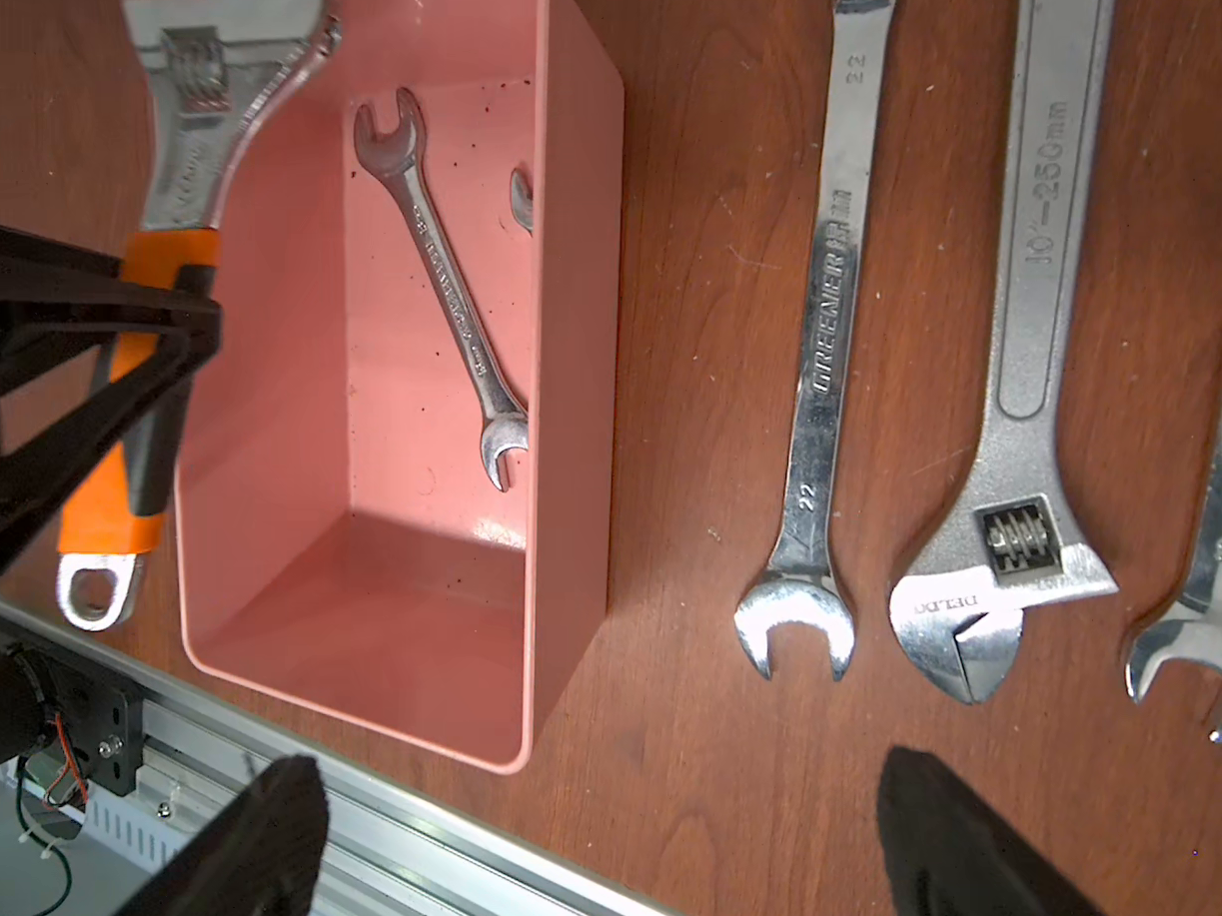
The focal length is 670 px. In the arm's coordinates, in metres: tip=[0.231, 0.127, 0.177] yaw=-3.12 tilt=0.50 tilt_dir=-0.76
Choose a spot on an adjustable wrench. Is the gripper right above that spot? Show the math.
Adjustable wrench: at (235, 39)
Where the gripper would land: (784, 514)
Error right in the picture ≈ -0.142 m
Error up in the picture ≈ 0.138 m
Picture right, in the arm's axes = (cos(yaw), sin(yaw)) = (cos(-3.12), sin(-3.12)) = (-1.000, -0.022)
Picture up, in the arm's axes = (-sin(yaw), cos(yaw)) = (0.022, -1.000)
Move = error right * picture right + error up * picture up = -0.142 * (-1.000, -0.022) + 0.138 * (0.022, -1.000) = (0.145, -0.135) m
New position = tip + move = (0.231, 0.127) + (0.145, -0.135) = (0.376, -0.008) m
Distance to move = sqrt(0.145^2 + (-0.135)^2) = 0.198 m
Lined up (within 0.02 m)? 0.198 >= 0.02, so no
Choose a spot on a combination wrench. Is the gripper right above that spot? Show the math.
Combination wrench: at (389, 152)
Where the gripper would land: (784, 514)
Error right in the picture ≈ -0.172 m
Error up in the picture ≈ 0.135 m
Picture right, in the arm's axes = (cos(yaw), sin(yaw)) = (cos(-3.12), sin(-3.12)) = (-1.000, -0.022)
Picture up, in the arm's axes = (-sin(yaw), cos(yaw)) = (0.022, -1.000)
Move = error right * picture right + error up * picture up = -0.172 * (-1.000, -0.022) + 0.135 * (0.022, -1.000) = (0.175, -0.131) m
New position = tip + move = (0.231, 0.127) + (0.175, -0.131) = (0.406, -0.004) m
Distance to move = sqrt(0.175^2 + (-0.131)^2) = 0.219 m
Lined up (within 0.02 m)? 0.219 >= 0.02, so no
